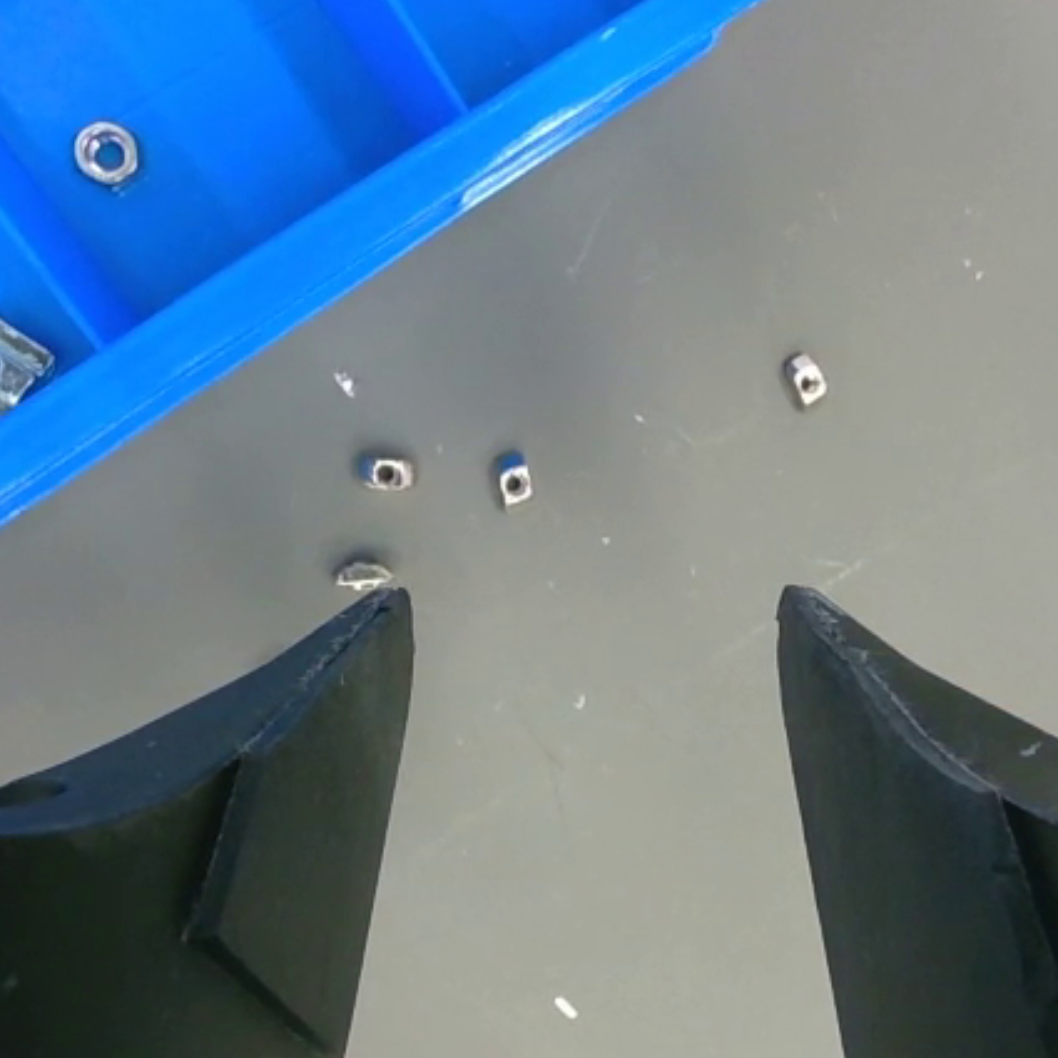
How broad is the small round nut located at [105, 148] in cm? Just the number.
1.4
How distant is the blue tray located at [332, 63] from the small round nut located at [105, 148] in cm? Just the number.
5.7
